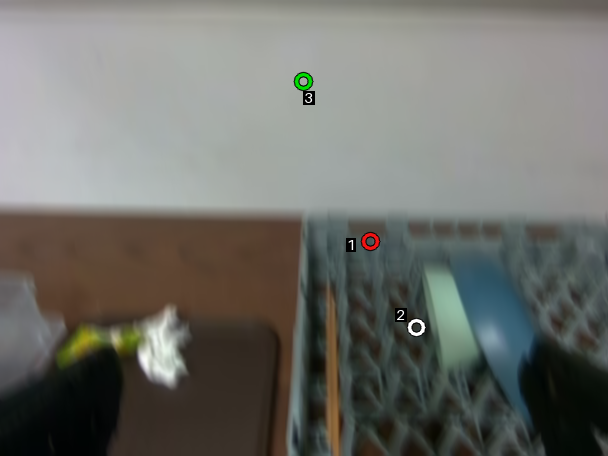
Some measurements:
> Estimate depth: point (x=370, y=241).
Approximately 663 millimeters
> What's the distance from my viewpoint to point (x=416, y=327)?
Approximately 574 millimeters
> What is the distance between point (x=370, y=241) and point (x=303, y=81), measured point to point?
Approximately 271 millimeters
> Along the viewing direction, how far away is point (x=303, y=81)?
Approximately 631 millimeters
